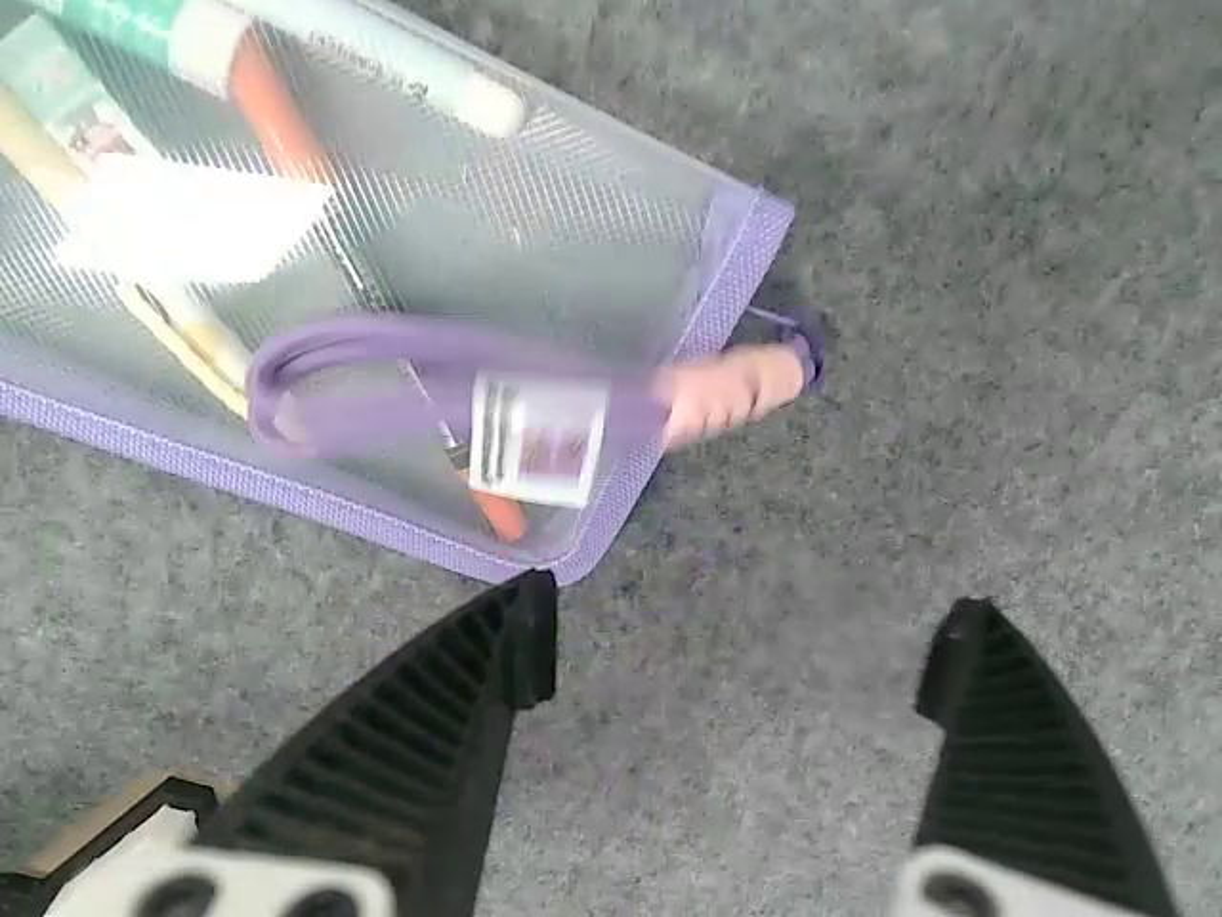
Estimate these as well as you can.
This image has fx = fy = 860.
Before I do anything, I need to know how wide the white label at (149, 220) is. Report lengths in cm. 2.9
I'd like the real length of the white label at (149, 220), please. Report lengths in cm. 5.6
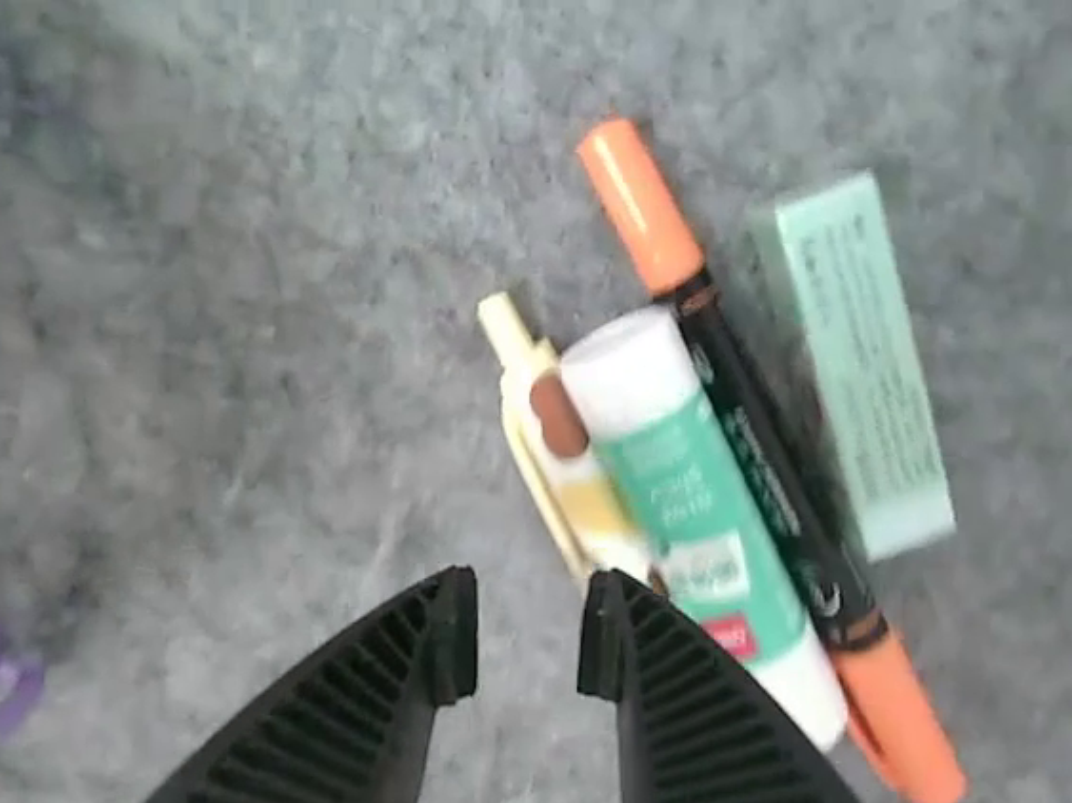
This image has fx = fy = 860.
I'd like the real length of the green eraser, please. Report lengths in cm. 6.4
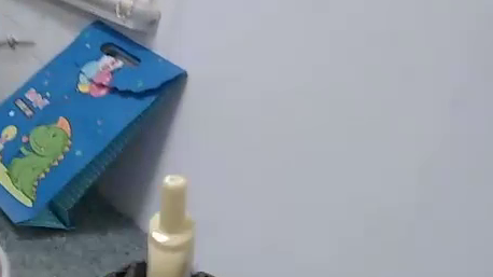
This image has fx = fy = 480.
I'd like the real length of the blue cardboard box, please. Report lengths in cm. 27.3
